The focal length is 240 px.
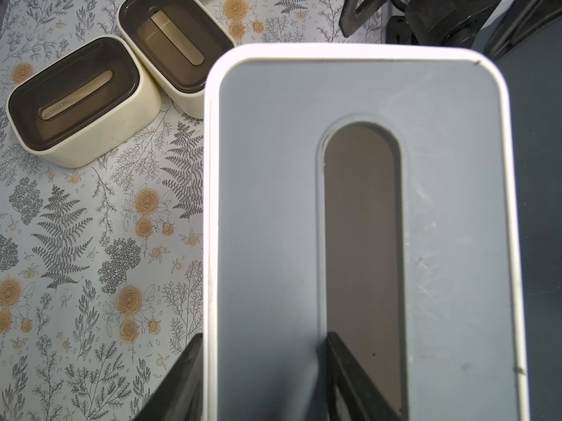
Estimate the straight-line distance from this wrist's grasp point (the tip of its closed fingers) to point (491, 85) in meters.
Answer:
0.13

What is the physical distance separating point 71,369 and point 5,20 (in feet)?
1.98

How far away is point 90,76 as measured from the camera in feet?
1.06

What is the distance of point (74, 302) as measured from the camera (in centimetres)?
34.3

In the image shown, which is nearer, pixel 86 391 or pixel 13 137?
pixel 86 391

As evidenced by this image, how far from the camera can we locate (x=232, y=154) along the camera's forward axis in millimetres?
87

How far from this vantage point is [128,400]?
0.33 m

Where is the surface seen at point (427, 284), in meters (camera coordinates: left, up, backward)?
(-0.055, -0.026, -0.094)

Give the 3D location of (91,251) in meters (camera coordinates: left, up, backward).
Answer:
(0.304, -0.062, -0.355)

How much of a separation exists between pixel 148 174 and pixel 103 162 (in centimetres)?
8.3

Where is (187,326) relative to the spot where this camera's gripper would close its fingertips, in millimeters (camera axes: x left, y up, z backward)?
(134, -113, -252)

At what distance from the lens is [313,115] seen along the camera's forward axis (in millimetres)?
91

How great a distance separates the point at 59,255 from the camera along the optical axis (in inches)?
13.85

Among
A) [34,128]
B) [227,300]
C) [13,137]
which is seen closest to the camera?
[227,300]

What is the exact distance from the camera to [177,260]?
0.36 meters

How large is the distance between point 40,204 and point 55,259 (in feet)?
0.30

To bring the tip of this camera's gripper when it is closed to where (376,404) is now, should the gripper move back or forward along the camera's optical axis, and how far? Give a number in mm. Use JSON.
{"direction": "back", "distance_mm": 35}

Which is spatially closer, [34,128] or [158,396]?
[158,396]

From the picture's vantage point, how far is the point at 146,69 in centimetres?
34.6

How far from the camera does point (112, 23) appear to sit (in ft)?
1.36

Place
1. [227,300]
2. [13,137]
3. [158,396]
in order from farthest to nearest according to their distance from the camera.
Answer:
[13,137] → [227,300] → [158,396]

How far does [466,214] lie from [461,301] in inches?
1.20

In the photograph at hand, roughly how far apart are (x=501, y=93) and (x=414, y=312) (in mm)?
86

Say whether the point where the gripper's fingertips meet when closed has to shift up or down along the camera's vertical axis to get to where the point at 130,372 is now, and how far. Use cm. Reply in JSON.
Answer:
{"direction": "down", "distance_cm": 17.4}

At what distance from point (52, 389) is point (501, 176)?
1.795 ft

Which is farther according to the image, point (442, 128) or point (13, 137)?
point (13, 137)

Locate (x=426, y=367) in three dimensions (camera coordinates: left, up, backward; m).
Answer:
(-0.053, -0.055, -0.093)
